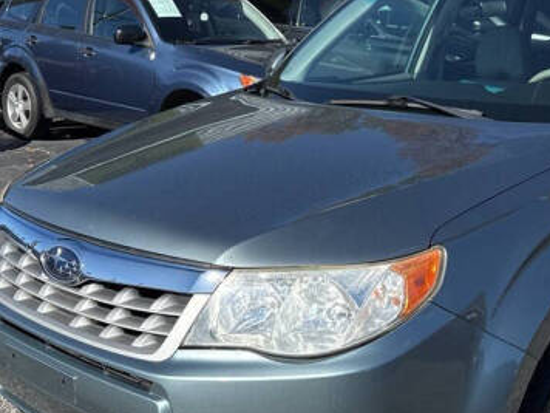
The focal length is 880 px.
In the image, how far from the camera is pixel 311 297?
6.42 ft

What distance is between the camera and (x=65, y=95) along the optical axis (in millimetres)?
8964

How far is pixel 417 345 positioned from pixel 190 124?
4.65 feet

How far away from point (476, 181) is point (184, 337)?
814 mm

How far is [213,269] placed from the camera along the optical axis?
2.02 m

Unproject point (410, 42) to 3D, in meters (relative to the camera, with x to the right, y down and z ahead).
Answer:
(0.54, -0.65, 3.47)

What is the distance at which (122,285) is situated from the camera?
7.03ft

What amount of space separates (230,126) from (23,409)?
107 cm

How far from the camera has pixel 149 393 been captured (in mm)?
2051

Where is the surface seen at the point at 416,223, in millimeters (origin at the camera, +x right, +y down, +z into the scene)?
(326, 38, 2036)

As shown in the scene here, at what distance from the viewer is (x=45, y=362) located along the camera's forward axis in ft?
7.48

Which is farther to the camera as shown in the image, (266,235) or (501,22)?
(501,22)

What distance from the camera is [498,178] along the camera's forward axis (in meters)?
2.22

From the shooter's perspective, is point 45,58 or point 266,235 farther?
point 45,58

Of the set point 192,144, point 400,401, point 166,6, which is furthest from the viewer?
point 166,6

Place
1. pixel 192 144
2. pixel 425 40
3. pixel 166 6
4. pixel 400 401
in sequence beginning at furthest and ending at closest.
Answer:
pixel 166 6
pixel 425 40
pixel 192 144
pixel 400 401

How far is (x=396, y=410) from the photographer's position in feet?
6.18

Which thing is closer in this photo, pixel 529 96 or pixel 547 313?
pixel 547 313

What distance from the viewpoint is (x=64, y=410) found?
2.28 metres

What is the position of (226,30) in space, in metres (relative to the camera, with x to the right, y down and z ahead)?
(-0.47, -1.69, 8.42)

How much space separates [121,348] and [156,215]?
334mm

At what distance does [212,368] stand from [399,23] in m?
2.07

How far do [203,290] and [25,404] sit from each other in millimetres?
761
